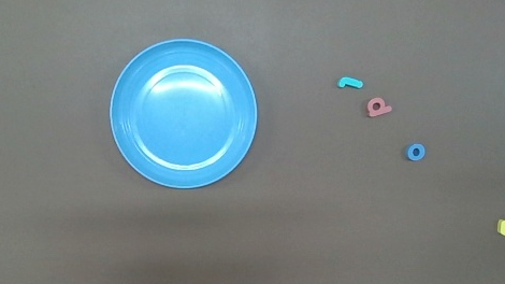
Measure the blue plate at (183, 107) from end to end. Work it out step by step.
Actual span ≈ 19.8 cm
Opposite edges: (183, 39), (183, 187)
Apparent span = 187 - 39 = 148 px
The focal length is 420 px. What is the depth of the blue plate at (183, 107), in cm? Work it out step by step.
Depth = focal length · actual span / apparent span = 420 · 19.8 / 148 = 56.2 cm
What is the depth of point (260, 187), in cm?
60.9
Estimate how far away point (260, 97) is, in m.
0.58
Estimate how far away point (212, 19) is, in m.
0.56
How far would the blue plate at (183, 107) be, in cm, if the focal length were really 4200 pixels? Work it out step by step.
Depth = focal length · actual span / apparent span = 4200 · 19.8 / 148 = 561.9 cm
